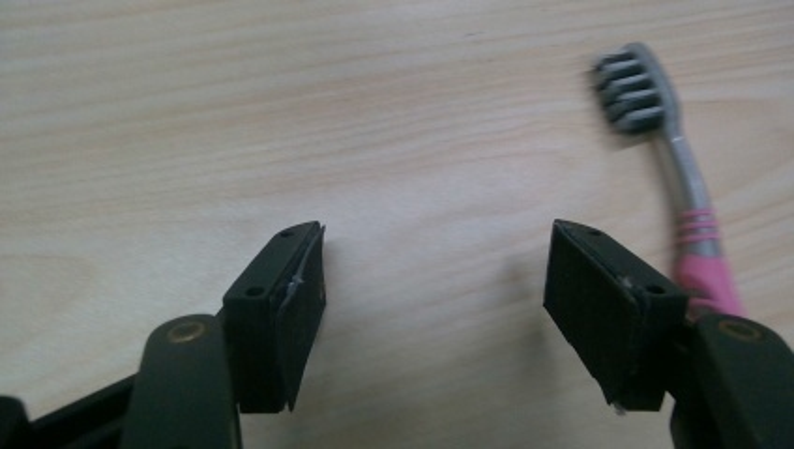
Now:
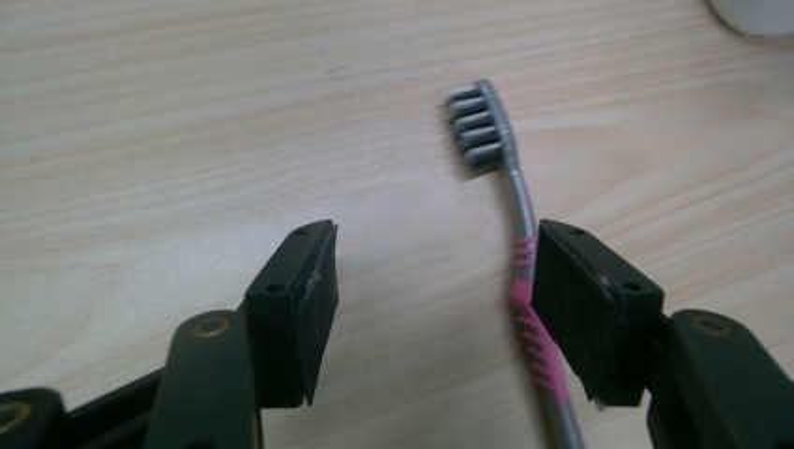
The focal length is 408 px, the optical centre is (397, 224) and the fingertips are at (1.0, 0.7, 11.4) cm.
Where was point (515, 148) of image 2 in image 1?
[678, 113]
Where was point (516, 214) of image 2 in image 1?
[679, 185]
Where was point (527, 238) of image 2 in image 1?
[696, 210]
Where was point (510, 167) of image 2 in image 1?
[670, 133]
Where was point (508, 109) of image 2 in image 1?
[666, 74]
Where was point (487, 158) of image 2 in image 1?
[647, 123]
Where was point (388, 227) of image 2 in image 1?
[534, 196]
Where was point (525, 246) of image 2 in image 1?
[694, 219]
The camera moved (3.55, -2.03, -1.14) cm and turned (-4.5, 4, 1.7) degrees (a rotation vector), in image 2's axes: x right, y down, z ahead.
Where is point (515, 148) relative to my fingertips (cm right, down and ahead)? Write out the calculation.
Same point in image 1: (678, 113)
Lens distortion: small
With the camera's turn undone = (678, 113) rotated by (4.5, -4, -1.7) degrees = (640, 76)
Disparity in x = 640 - 515 = 125 px
Pixels from centre = 640 - 397 = 243 px
Depth = (focal length * move right - pixels from centre * move ahead) / disparity = (408 * 3.55 - 243 * (-1.14)) / 125 = (1448.4 - (-277.02)) / 125 = 1725.42 / 125 = 13.8 cm
Right of the camera = (x - centre x) * depth / focal length = (515 - 397) * 13.8 / 408 = 4.0 cm
Down from the camera = (y - centre y) * depth / focal length = (148 - 224) * 13.8 / 408 = -2.6 cm
Offset = (right, down, depth) - fingertips = (4.0, -2.6, 13.8) - (1.0, 0.7, 11.4) = (3.0, -3.3, 2.4) cm
Would the fingertips close on that exact spot? no
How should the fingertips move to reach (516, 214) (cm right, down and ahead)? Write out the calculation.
Same point in image 1: (679, 185)
Lens distortion: small
With the camera's turn undone = (679, 185) rotated by (4.5, -4, -1.7) degrees = (640, 147)
Disparity in x = 640 - 516 = 124 px
Pixels from centre = 640 - 397 = 243 px
Depth = (focal length * move right - pixels from centre * move ahead) / disparity = (408 * 3.55 - 243 * (-1.14)) / 124 = (1448.4 - (-277.02)) / 124 = 1725.42 / 124 = 13.9 cm
Right of the camera = (x - centre x) * depth / focal length = (516 - 397) * 13.9 / 408 = 4.1 cm
Down from the camera = (y - centre y) * depth / focal length = (214 - 224) * 13.9 / 408 = -0.3 cm
Offset = (right, down, depth) - fingertips = (4.1, -0.3, 13.9) - (1.0, 0.7, 11.4) = (3.1, -1.0, 2.5) cm
Would the fingertips close on that exact spot? no
